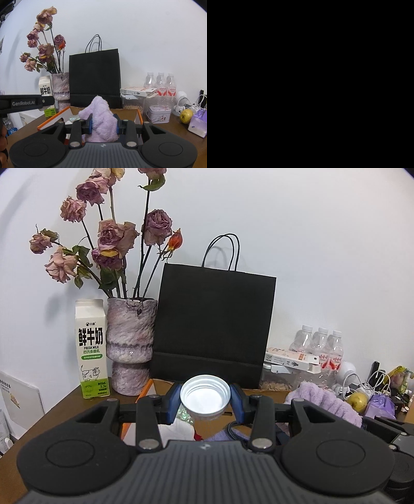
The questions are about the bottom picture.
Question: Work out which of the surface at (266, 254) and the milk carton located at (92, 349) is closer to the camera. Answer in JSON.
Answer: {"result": "milk carton located at (92, 349)"}

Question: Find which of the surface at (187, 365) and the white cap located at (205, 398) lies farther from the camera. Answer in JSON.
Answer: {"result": "surface at (187, 365)"}

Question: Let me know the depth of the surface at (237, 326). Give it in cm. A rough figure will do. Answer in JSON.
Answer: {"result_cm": 42}

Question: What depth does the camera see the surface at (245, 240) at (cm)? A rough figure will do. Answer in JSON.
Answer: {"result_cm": 48}

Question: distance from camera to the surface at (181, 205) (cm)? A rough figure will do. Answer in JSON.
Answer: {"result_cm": 46}

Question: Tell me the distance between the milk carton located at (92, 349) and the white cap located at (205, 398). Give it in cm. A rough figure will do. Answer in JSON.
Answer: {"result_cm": 35}

